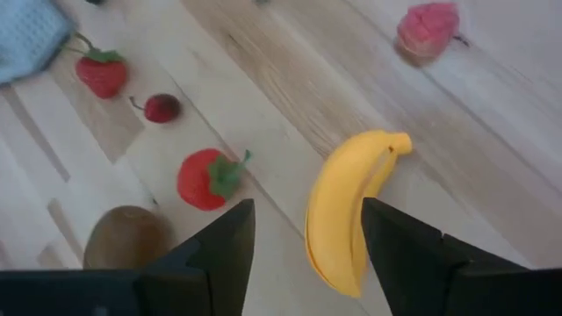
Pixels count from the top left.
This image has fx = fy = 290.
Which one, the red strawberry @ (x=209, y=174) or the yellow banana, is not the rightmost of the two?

the red strawberry

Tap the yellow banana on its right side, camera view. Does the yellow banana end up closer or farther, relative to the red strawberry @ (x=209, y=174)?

closer

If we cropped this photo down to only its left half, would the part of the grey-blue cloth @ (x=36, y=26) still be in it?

yes

